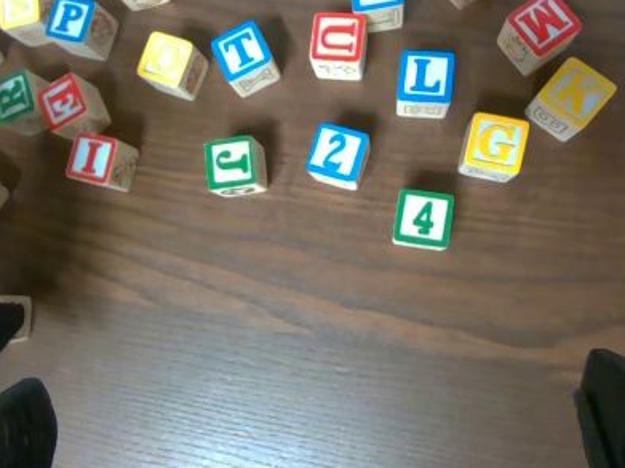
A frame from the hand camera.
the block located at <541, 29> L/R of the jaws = right
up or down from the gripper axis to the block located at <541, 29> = up
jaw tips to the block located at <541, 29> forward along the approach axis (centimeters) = 23.3
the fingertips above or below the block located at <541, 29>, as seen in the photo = below
